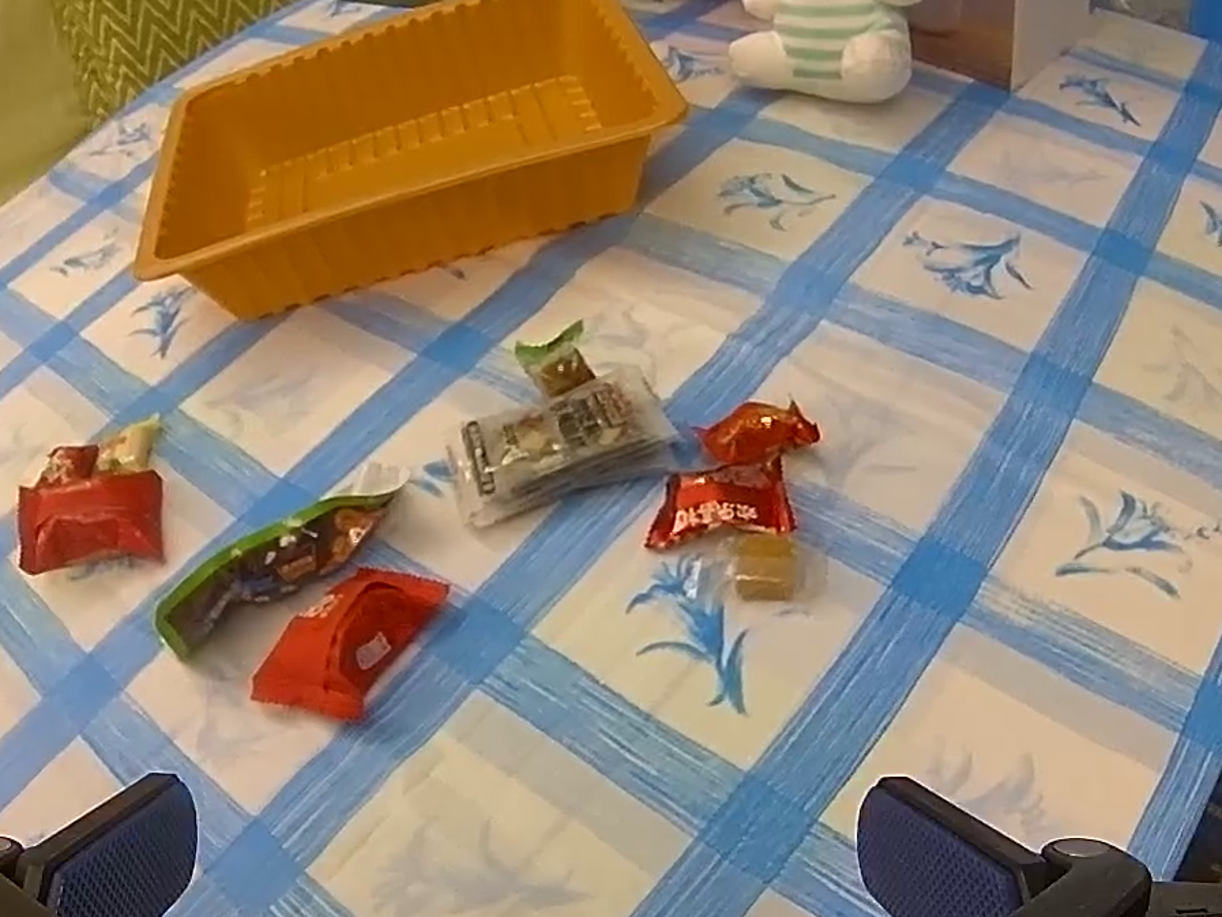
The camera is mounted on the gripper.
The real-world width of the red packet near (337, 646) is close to 4 centimetres.
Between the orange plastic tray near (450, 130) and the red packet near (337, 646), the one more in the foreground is the red packet.
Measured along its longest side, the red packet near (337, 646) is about 6 centimetres.
